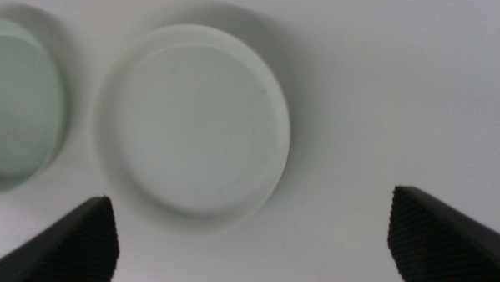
How far away along the pointing direction is the white bowl at (195, 124) from the gripper fingertips, in millimetres?
Answer:
about 219mm
Where does the white bowl at (195, 124) sit laterally compared with the fingertips, in millimetres?
Answer:
46mm left
How distant is the green bowl at (11, 98) from the gripper fingertips, in millimetres?
Answer:
about 382mm
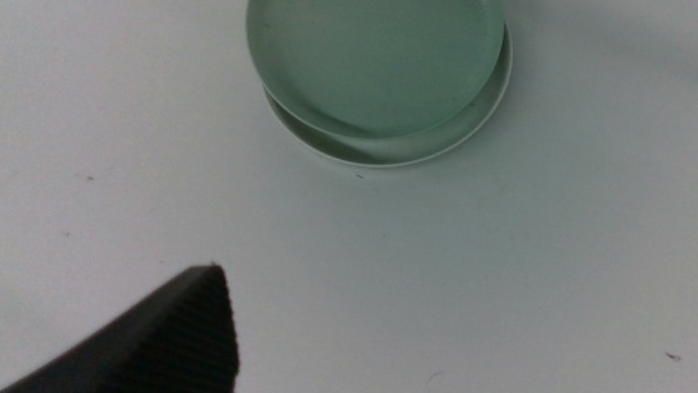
How far away along the pointing direction is the green bowl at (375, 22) from the gripper fingertips, in millimetres?
Answer:
about 419mm
Where does the green bowl sit laterally compared with the fingertips, in millimetres?
Answer:
66mm left
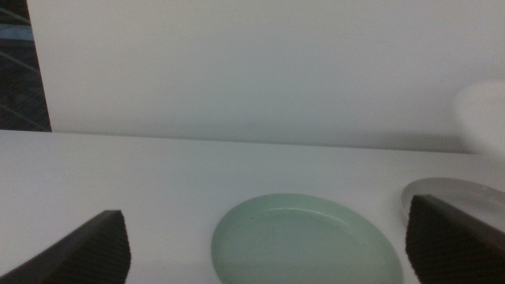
How far away along the pointing direction is the green bowl at (304, 241) from the gripper fingertips, in millimetres?
Answer:
about 215mm
Where does the green bowl at (304, 241) sit laterally compared with the fingertips, in millimetres?
Answer:
51mm right
